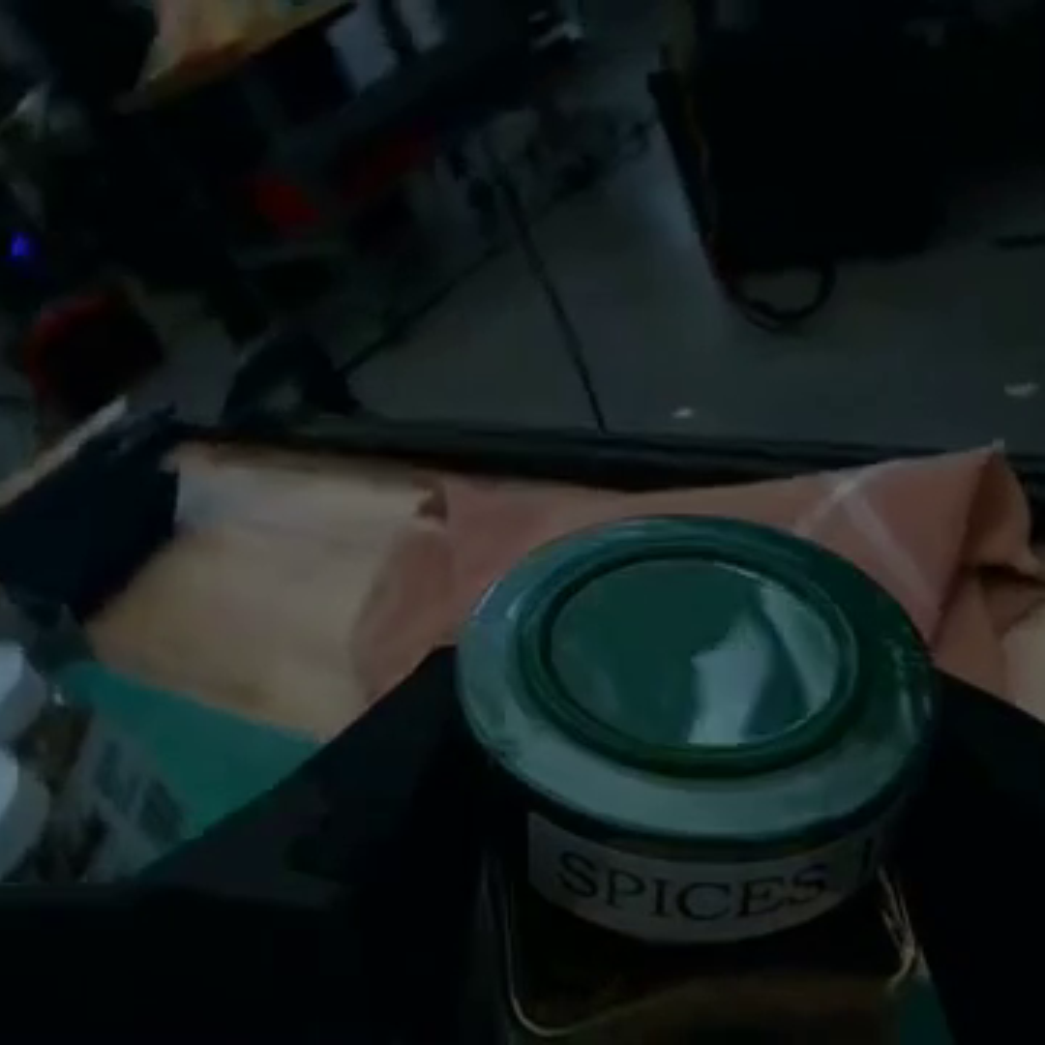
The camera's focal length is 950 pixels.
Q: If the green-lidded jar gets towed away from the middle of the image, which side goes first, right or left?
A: right
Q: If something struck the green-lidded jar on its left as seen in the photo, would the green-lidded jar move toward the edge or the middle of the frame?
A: the edge
